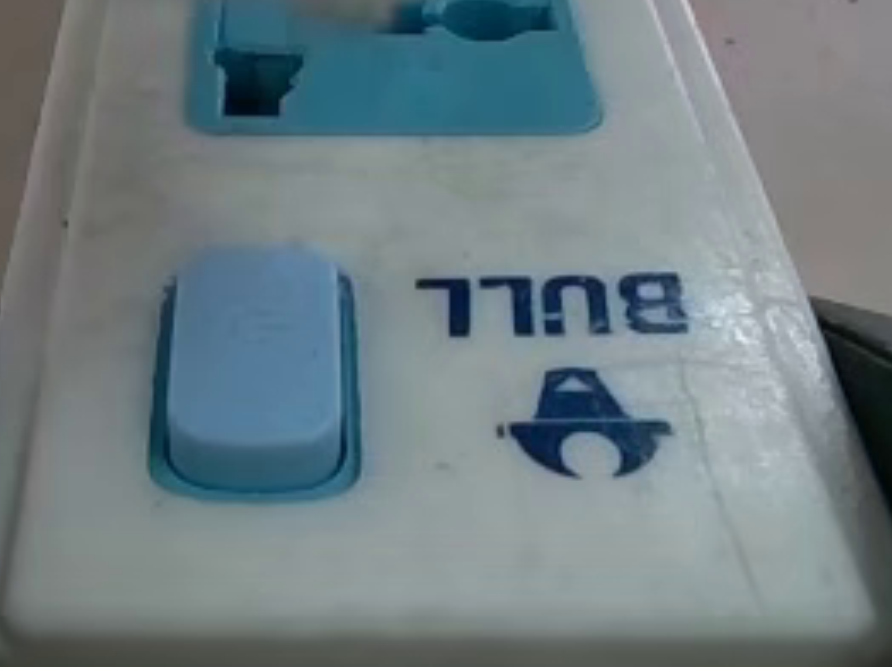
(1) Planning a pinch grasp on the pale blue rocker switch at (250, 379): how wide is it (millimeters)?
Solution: The pale blue rocker switch at (250, 379) has a width of 12 mm.
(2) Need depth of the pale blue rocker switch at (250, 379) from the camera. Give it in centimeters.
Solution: The pale blue rocker switch at (250, 379) appears at a camera distance of 8.1 cm.
